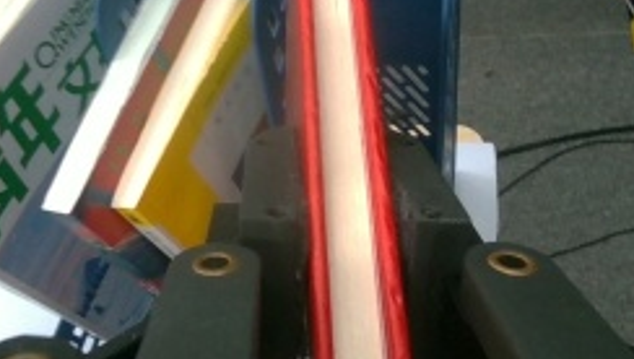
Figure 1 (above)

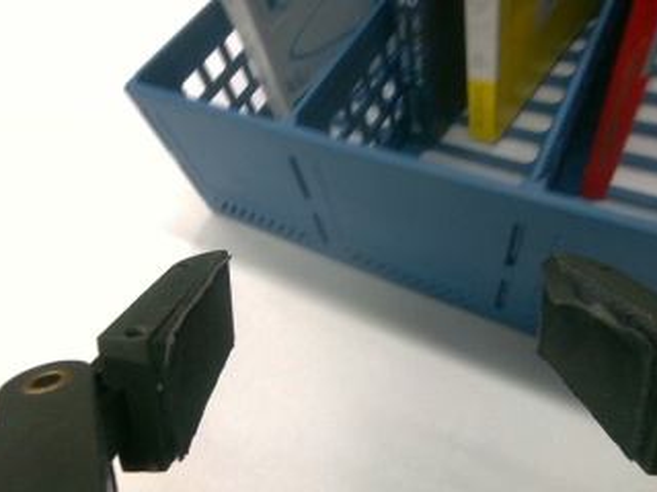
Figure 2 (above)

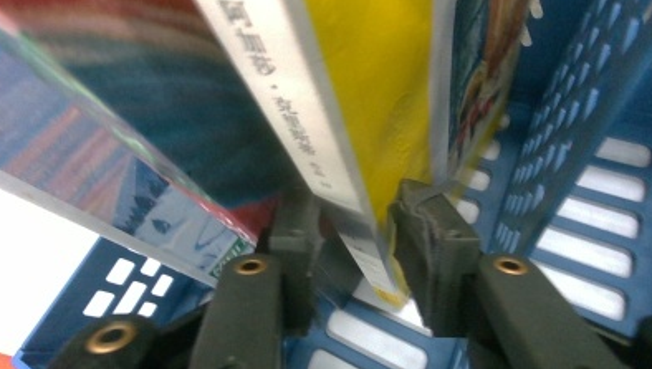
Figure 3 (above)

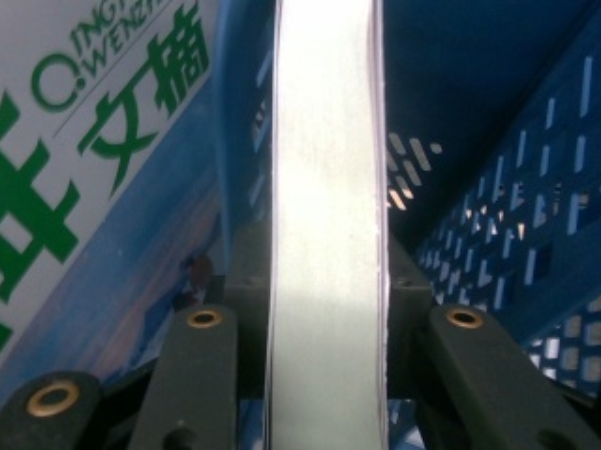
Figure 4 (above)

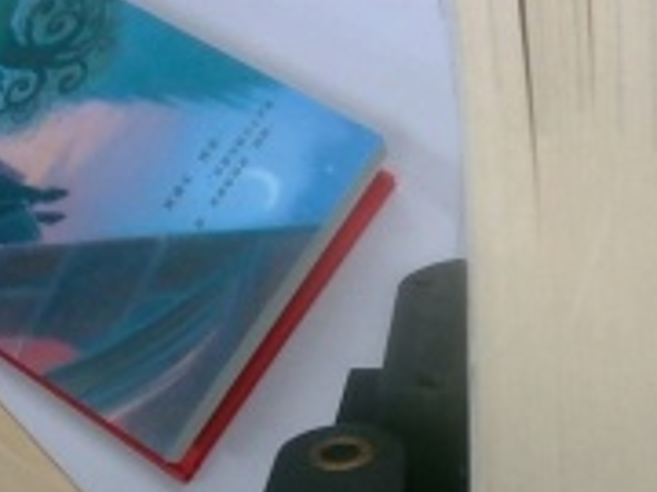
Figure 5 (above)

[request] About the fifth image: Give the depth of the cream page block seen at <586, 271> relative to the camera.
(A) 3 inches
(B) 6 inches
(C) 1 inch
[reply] A
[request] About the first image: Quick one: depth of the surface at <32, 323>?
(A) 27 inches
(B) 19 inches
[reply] B
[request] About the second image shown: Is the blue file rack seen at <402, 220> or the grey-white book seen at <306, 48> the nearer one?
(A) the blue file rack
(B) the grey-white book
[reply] A
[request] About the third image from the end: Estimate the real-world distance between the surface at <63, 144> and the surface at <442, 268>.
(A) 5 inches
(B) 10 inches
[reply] A
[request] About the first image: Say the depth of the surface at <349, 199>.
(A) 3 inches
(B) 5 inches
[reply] A
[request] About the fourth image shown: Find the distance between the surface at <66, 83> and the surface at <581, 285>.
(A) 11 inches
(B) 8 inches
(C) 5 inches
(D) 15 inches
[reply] C
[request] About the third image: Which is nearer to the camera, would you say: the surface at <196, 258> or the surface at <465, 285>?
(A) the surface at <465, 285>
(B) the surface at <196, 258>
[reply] A
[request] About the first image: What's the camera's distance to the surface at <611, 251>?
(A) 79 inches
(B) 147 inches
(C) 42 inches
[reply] C
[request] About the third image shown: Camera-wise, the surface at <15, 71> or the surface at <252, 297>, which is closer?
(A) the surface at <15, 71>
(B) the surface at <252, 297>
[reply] B
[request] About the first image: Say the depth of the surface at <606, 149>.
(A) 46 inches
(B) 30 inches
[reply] A
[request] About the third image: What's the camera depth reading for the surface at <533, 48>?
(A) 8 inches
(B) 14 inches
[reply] A
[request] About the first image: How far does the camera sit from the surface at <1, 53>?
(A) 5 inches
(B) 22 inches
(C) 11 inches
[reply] C
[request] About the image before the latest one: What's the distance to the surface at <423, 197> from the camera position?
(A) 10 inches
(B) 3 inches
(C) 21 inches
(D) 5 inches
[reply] A
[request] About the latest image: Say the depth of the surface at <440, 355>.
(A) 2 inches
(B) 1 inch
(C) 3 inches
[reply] C
